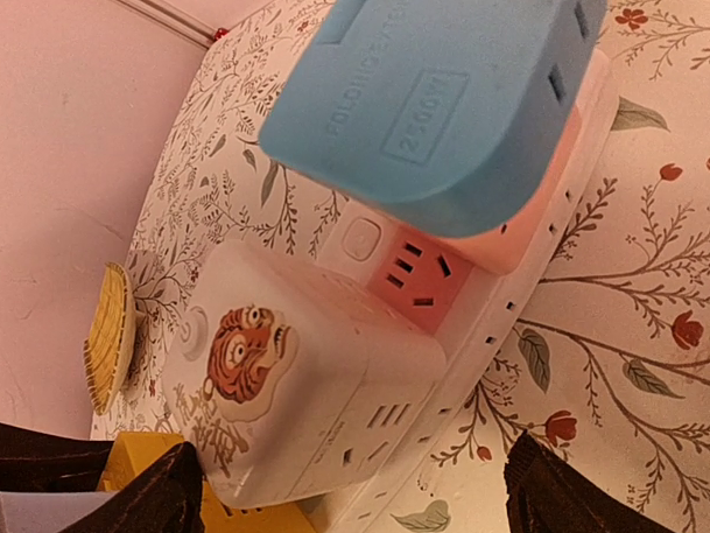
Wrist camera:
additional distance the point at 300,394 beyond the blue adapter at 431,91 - 2.4 cm
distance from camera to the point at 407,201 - 5.1 cm
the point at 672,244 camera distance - 10.3 cm
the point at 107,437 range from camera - 42.0 cm
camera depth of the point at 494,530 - 11.8 cm
